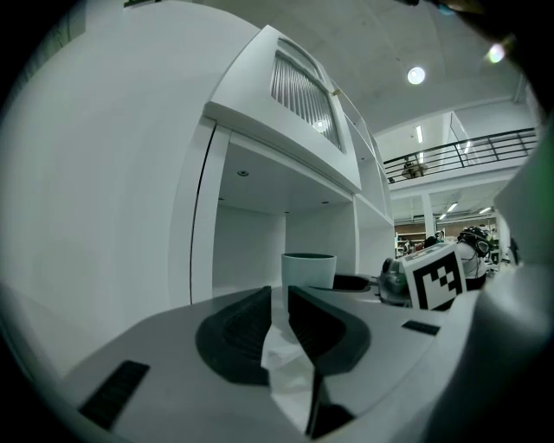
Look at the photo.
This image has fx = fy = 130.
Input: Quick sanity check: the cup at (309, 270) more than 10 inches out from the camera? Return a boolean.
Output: False
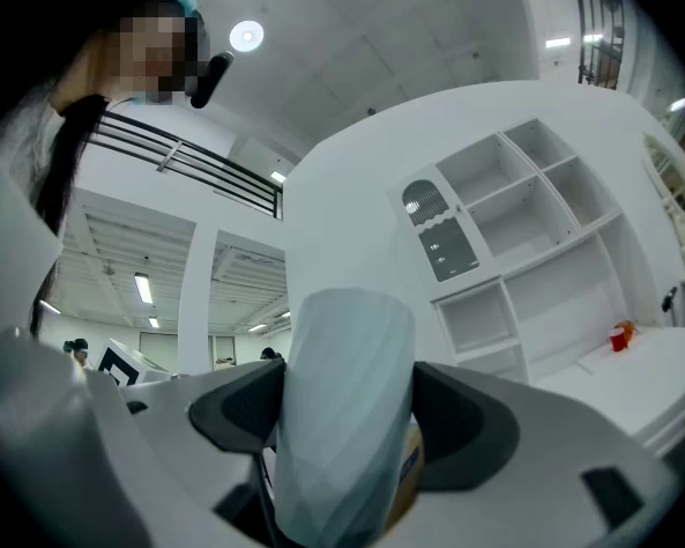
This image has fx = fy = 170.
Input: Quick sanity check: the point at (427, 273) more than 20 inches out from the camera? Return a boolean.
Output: True
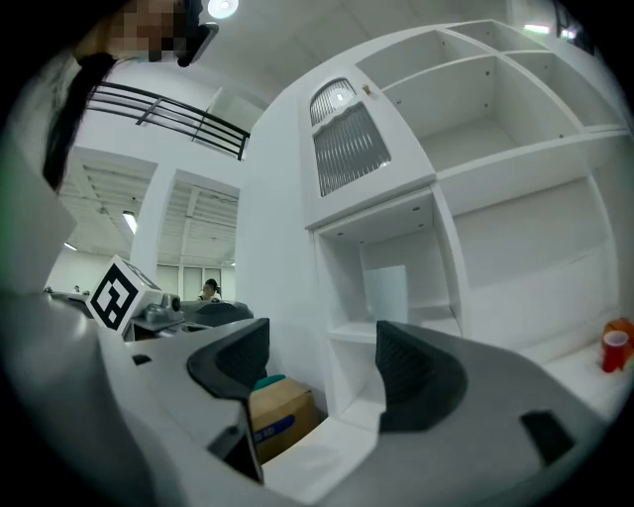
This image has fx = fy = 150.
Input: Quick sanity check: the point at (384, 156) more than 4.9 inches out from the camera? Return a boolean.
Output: True
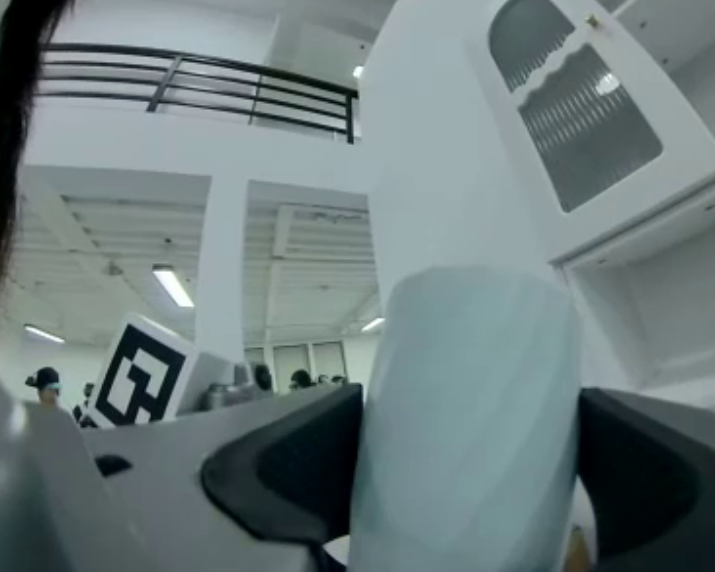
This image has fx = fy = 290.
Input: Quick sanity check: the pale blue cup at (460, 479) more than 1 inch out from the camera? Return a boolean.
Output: True
